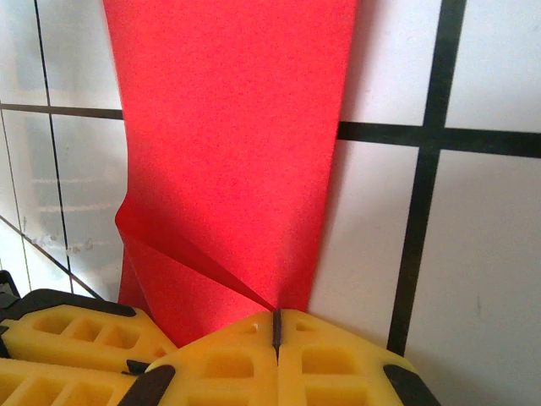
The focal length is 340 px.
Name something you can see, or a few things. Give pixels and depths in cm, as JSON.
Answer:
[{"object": "paper", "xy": [237, 127], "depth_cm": 8.8}]

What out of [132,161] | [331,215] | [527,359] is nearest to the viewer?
[527,359]

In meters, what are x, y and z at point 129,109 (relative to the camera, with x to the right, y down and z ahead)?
(-0.052, -0.036, 0.122)

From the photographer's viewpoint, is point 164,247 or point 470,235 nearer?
point 470,235

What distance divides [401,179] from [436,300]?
0.026 m

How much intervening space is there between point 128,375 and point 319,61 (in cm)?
10.0

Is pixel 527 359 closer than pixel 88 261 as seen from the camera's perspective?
Yes

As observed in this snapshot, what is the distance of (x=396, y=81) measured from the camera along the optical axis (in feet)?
0.213

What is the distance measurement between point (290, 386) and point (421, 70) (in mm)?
62

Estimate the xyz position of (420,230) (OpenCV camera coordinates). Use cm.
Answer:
(3.0, 0.5, 6.7)

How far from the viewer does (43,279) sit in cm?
25.3

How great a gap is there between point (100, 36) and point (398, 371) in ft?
0.509

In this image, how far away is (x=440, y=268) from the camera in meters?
0.066

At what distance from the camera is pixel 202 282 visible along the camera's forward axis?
0.113 meters

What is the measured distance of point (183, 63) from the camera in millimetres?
98

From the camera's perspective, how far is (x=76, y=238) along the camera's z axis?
0.193m

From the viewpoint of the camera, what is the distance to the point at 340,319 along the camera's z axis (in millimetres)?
84

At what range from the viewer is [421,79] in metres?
0.062
